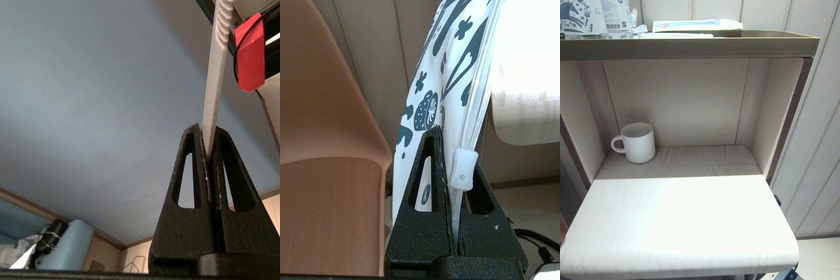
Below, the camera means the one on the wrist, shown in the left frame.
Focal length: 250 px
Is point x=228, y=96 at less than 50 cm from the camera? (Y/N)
N
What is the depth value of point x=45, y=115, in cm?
The depth is 104.0 cm.
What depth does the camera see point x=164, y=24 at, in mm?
Roughly 747 mm.
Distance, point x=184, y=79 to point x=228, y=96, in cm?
That's roughly 22.0 cm.
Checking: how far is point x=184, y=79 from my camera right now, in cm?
It's 84.8 cm away.
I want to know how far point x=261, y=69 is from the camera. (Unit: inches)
Somewhere near 21.4 in.
